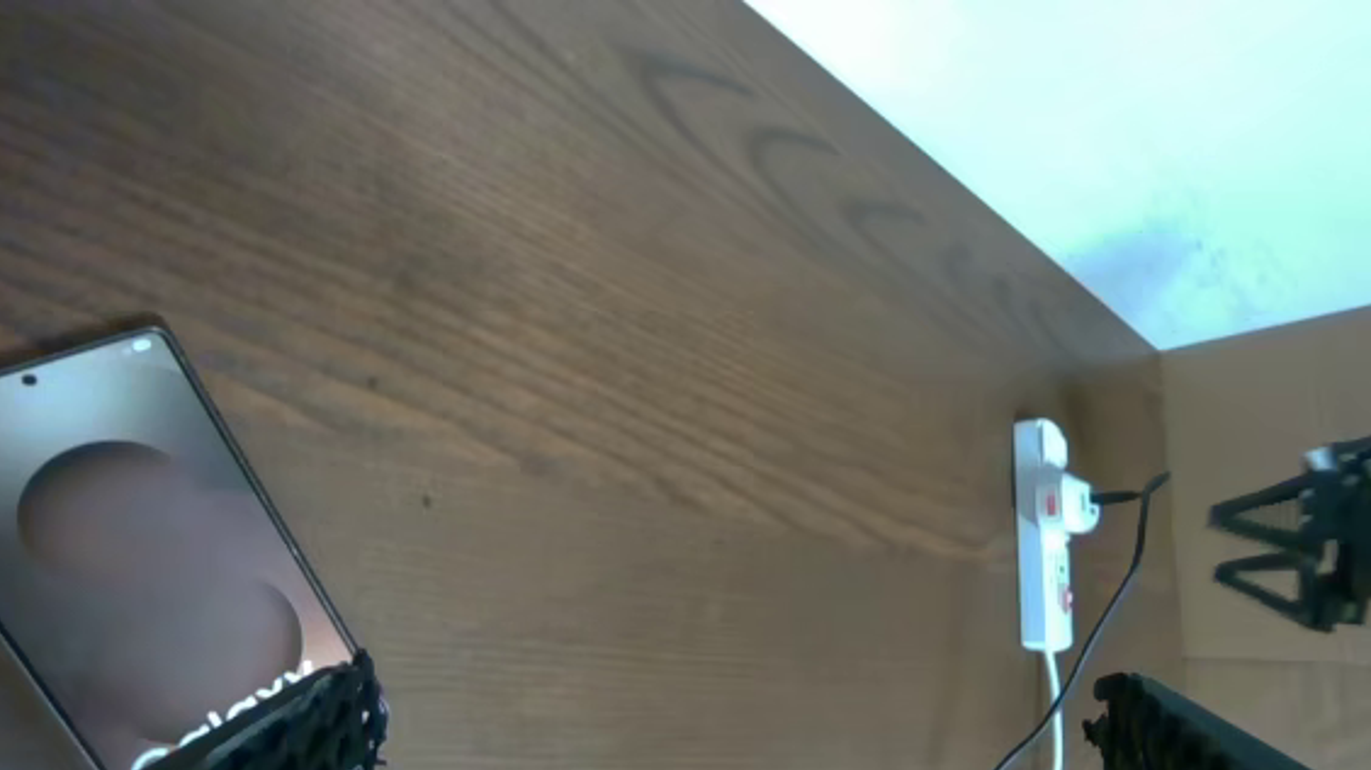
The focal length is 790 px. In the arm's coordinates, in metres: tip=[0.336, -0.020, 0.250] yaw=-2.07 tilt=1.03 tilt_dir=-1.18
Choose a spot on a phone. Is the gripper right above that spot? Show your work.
Phone: at (156, 606)
Spot straight below the gripper: (211, 669)
Offset right in the picture ≈ -0.019 m
Offset up in the picture ≈ 0.020 m
Picture right, in the arm's axes = (cos(yaw), sin(yaw)) = (cos(-2.07), sin(-2.07)) = (-0.479, -0.878)
Picture up, in the arm's axes = (-sin(yaw), cos(yaw)) = (0.878, -0.479)
Move = offset right × picture right + offset up × picture up = -0.019 × (-0.479, -0.878) + 0.020 × (0.878, -0.479) = (0.027, 0.007) m
Target = tip + move = (0.336, -0.020) + (0.027, 0.007) = (0.363, -0.013) m
Length of the move = √(0.027² + 0.007²) = 0.028 m
Lined up (within 0.02 m)? 0.028 ≥ 0.02, so no
